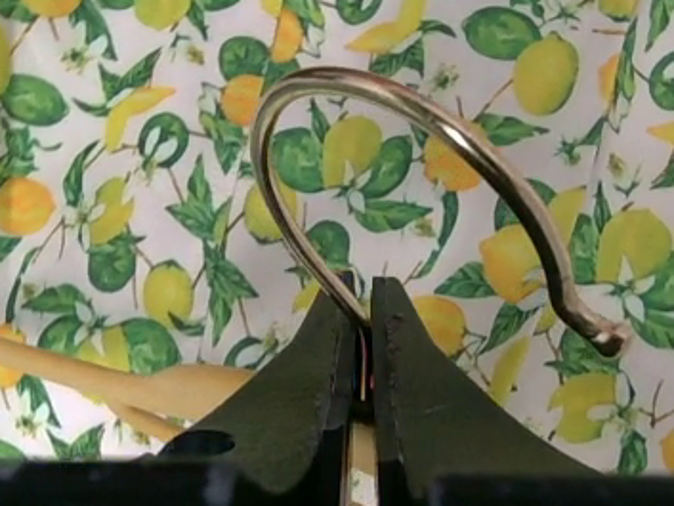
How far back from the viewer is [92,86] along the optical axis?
0.931ft

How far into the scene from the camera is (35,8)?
28.7 centimetres

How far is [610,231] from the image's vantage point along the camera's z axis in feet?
0.80

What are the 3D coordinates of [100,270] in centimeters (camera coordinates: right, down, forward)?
(-8.7, 0.4, 27.5)

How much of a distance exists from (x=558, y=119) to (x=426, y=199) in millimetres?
52

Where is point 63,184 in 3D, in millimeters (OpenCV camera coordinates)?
(-103, -28, 283)

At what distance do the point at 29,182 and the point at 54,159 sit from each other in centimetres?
1.3

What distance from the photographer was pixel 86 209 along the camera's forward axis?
0.28 meters

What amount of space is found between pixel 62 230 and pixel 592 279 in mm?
191

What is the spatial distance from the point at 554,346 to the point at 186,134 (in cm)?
14.8

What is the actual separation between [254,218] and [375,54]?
72 mm

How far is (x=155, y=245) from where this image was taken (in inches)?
10.54

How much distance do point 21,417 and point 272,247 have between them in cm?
11.5

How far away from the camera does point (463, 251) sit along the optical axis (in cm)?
24.4

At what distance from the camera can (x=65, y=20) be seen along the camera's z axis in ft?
0.94

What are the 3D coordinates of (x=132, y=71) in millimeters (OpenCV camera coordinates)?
(-77, -69, 282)

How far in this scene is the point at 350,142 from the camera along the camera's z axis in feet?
0.85

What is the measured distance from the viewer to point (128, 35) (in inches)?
11.13
